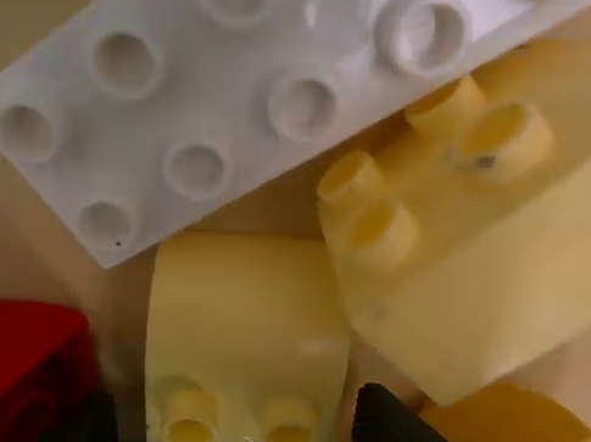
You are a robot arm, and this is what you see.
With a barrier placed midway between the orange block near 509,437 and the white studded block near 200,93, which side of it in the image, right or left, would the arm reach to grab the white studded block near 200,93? left
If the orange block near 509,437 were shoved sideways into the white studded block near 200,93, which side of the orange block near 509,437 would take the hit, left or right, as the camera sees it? left
